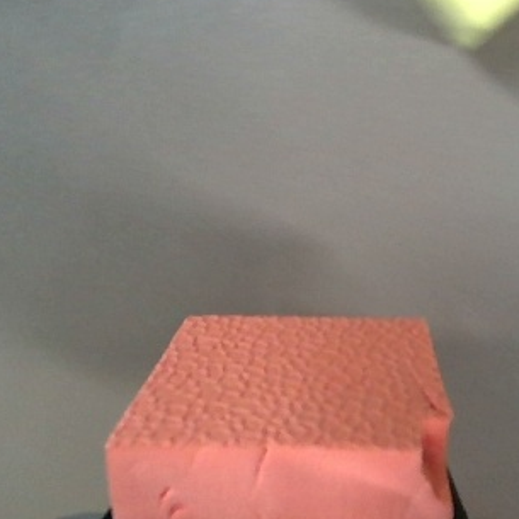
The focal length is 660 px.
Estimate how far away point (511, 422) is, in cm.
23.1
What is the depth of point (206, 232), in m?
0.227
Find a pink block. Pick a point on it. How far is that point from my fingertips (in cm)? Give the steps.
Where the fingertips would meet: pixel (297, 503), depth: about 16.4 cm
Pink block: pixel (278, 450), depth: about 11.4 cm
Ahead = object depth - fingertip depth = 11.4 - 16.4 = -5.0 cm
Right of the fingertips: about 0.0 cm
Down from the fingertips: about -2.8 cm
Distance = sqrt(ahead^2 + right^2 + down^2) = sqrt((-5.0)^2 + 0.0^2 + (-2.8)^2) = 5.7 cm
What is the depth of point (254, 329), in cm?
16.2
